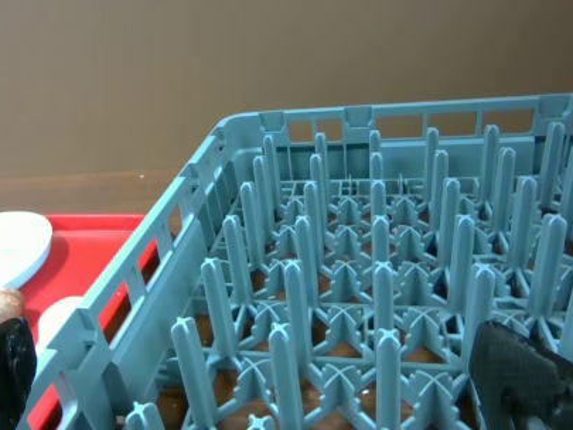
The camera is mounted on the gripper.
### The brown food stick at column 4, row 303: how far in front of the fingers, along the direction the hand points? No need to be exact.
0.23 meters

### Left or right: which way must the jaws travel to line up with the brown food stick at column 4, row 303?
left

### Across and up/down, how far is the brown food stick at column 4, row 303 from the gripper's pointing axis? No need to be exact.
0.21 meters left; 0.19 meters down

